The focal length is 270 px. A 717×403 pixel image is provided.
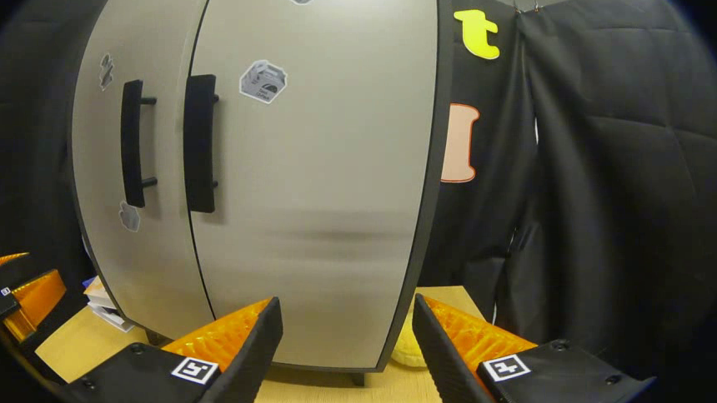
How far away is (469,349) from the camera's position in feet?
0.282

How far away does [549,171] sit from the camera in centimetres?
77.3

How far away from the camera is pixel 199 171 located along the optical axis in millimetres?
199

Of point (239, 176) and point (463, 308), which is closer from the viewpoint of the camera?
point (239, 176)

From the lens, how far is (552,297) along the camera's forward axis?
67.5 centimetres

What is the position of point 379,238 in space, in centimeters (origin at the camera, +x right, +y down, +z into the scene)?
(2.3, 4.6, 28.7)

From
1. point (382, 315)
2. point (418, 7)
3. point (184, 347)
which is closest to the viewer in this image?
point (184, 347)

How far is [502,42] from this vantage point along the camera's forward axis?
2.690 ft

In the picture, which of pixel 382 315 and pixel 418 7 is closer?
pixel 418 7

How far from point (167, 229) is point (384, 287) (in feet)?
0.958

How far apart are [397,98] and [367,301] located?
0.269 metres

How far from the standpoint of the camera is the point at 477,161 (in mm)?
920

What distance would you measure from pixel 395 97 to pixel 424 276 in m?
0.929

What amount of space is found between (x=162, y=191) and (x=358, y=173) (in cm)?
23.8

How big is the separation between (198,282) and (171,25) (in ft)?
1.286

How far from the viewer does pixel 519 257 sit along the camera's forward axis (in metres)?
0.866

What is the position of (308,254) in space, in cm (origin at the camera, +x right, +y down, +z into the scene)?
(-5.5, 6.8, 29.1)

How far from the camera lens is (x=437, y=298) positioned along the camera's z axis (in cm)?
78.8

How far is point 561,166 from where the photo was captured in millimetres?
712

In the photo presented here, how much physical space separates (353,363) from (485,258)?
0.794 meters

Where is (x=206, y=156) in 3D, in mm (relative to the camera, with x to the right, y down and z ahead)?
(-128, -42, 195)

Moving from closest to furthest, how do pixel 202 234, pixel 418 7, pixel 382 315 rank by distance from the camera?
pixel 418 7, pixel 202 234, pixel 382 315

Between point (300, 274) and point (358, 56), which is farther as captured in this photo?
point (300, 274)
